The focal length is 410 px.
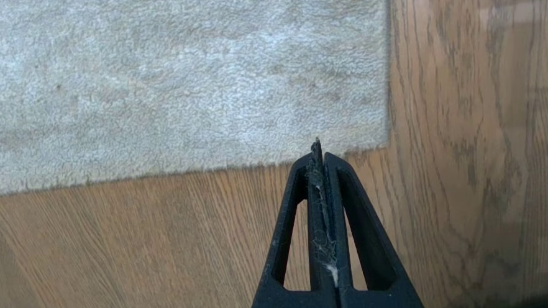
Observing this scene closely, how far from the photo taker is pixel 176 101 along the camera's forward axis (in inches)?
16.85

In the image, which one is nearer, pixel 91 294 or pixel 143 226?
pixel 143 226

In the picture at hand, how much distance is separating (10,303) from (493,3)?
27.71 inches

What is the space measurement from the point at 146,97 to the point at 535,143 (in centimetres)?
41.6

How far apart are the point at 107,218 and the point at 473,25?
46.0 centimetres

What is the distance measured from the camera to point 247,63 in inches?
15.89

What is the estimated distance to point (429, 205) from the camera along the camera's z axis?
17.96 inches

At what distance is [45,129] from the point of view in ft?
1.494

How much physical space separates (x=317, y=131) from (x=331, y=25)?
10.1 cm

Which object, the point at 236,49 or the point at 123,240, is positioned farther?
the point at 123,240

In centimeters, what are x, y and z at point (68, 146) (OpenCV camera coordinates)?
(-23.0, -0.7, 45.9)

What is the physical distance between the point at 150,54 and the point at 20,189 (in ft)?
0.793

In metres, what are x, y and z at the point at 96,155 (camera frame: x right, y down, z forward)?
(-0.200, 0.003, 0.460)

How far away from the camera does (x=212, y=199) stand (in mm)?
476

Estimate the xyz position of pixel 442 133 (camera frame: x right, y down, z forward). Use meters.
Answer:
(0.180, -0.021, 0.428)

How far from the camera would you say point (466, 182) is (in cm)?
44.4

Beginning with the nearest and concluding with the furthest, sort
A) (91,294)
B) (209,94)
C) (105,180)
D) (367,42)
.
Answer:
1. (367,42)
2. (209,94)
3. (105,180)
4. (91,294)

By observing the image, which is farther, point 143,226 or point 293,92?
point 143,226

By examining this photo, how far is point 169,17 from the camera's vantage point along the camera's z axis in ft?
1.314

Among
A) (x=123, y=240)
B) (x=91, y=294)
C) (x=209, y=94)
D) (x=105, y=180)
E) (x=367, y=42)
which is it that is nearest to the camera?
(x=367, y=42)

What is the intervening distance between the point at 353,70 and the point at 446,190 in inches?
7.01

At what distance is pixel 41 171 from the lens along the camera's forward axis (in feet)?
1.552

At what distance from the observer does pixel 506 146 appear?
42.6 centimetres
